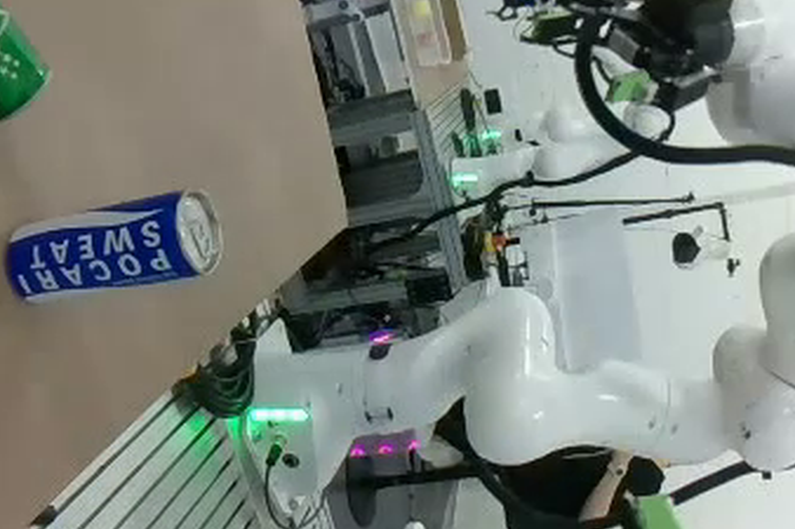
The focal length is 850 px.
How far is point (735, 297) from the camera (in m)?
3.81
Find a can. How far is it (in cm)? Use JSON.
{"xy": [163, 236], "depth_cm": 52.5}
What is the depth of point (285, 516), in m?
1.11
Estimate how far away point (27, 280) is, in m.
0.56
